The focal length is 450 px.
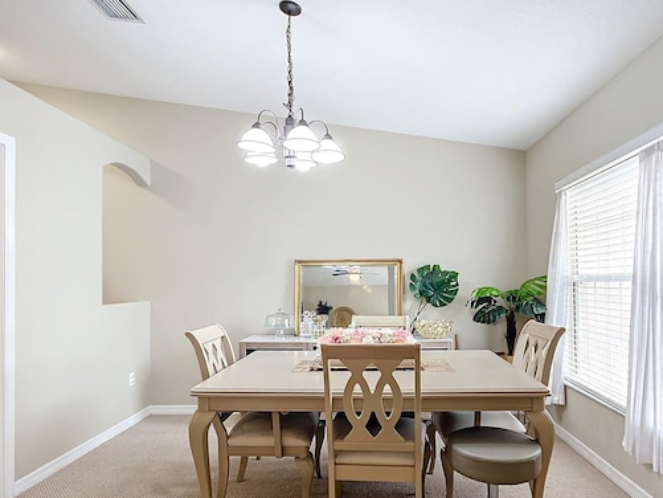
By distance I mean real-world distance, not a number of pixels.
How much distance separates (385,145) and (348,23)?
1888mm

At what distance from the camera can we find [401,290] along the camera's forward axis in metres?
4.28

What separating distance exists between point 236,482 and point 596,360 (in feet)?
8.38

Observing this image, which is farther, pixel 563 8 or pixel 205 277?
pixel 205 277

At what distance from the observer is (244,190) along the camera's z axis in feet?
14.7

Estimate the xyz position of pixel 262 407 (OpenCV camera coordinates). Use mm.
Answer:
(-322, 749, 2090)

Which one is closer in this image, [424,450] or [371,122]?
[424,450]

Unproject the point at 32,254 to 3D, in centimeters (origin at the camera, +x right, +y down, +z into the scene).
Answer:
(-190, 4, 297)

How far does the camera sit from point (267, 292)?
4.39 meters

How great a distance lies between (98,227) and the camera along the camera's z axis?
3.68 m

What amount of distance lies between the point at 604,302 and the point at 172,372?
3.78 m

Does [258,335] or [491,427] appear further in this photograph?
[258,335]

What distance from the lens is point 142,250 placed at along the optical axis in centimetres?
445

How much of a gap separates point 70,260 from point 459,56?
3.00 meters

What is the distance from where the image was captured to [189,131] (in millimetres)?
4523

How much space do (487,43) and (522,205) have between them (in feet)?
6.97

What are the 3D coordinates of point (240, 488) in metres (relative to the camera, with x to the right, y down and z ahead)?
(-0.56, 1.49, 2.73)

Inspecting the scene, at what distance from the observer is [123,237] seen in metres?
4.47

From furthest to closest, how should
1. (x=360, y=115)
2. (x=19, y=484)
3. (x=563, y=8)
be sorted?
1. (x=360, y=115)
2. (x=19, y=484)
3. (x=563, y=8)

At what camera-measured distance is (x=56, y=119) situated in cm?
324

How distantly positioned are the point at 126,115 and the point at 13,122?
1732 mm

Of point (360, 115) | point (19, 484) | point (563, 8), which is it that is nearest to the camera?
point (563, 8)

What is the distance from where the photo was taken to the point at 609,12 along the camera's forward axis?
2130 millimetres
